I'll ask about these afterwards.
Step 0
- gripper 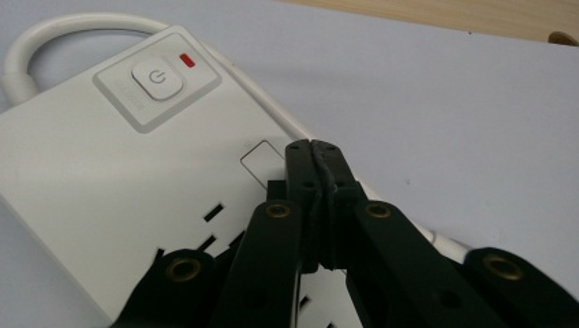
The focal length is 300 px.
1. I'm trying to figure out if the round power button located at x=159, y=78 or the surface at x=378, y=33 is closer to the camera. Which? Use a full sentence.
Of the round power button located at x=159, y=78 and the surface at x=378, y=33, the shallower in depth is the round power button located at x=159, y=78.
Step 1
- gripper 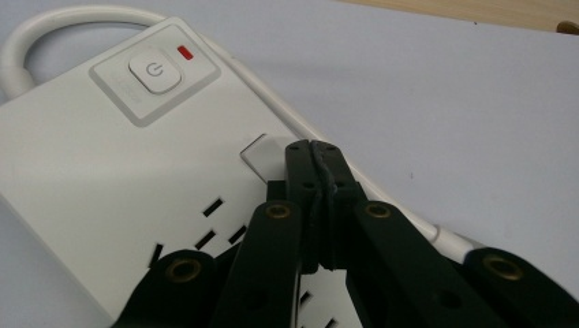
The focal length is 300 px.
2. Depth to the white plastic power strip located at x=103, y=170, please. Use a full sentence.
From the viewpoint of this photo, the white plastic power strip located at x=103, y=170 is 3.8 inches away.
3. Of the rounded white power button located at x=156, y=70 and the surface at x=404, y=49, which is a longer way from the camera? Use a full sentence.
Of the pair the rounded white power button located at x=156, y=70 and the surface at x=404, y=49, the one farther out is the surface at x=404, y=49.
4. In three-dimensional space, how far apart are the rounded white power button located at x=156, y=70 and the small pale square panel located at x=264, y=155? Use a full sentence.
distance from the rounded white power button located at x=156, y=70 to the small pale square panel located at x=264, y=155 is roughly 2.0 inches
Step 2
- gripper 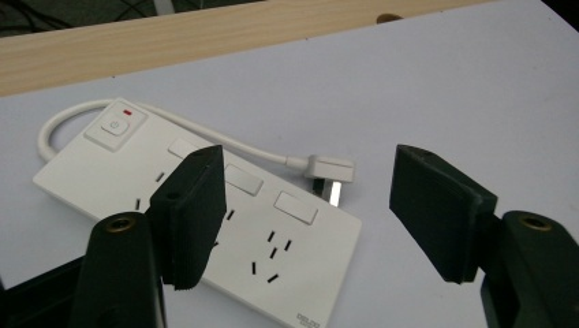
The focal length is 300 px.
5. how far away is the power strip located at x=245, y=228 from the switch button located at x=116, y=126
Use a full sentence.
distance from the switch button located at x=116, y=126 to the power strip located at x=245, y=228 is roughly 4.8 inches
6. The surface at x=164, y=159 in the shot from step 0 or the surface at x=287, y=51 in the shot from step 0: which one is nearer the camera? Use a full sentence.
Comparing how far the surface at x=164, y=159 in the shot from step 0 and the surface at x=287, y=51 in the shot from step 0 are from the camera, the nearer is the surface at x=164, y=159 in the shot from step 0.
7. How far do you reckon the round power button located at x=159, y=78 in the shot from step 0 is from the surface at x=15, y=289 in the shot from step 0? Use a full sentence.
The 3D distance between the round power button located at x=159, y=78 in the shot from step 0 and the surface at x=15, y=289 in the shot from step 0 comes to 3.4 inches.
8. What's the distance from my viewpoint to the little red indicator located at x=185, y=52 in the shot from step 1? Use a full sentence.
The distance from the camera to the little red indicator located at x=185, y=52 in the shot from step 1 is 4.5 inches.
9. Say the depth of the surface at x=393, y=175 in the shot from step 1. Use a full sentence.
Seen from the camera, the surface at x=393, y=175 in the shot from step 1 lies at a depth of 6.0 inches.
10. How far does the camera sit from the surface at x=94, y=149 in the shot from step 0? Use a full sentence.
From the lens, the surface at x=94, y=149 in the shot from step 0 is about 3.9 inches away.
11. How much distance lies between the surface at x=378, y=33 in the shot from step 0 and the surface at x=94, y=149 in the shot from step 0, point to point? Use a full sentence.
The vector from the surface at x=378, y=33 in the shot from step 0 to the surface at x=94, y=149 in the shot from step 0 has a length of 6.7 inches.
